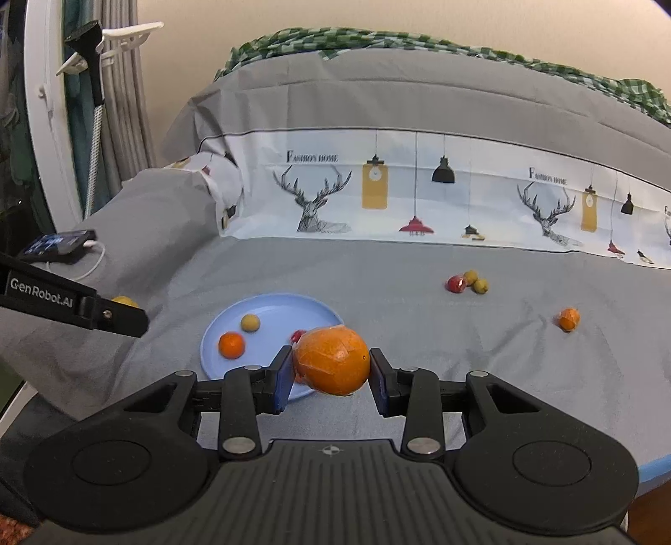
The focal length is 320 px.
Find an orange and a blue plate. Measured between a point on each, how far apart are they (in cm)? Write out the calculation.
Orange: pixel (331, 358), depth ~ 12.0 cm
Blue plate: pixel (283, 313), depth ~ 47.0 cm
Offset in the image plane ~ 7.6 cm
Depth offset = 47.0 - 12.0 = 35.0 cm
Total distance = sqrt(offset in the image plane**2 + depth offset**2) = sqrt(7.6**2 + 35.0**2) = 35.8 cm
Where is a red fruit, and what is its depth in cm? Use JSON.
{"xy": [457, 282], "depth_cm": 50.9}
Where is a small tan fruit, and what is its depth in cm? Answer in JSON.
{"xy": [481, 286], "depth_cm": 50.2}
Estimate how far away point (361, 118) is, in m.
0.674
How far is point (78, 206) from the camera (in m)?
0.841
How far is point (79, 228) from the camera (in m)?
0.384
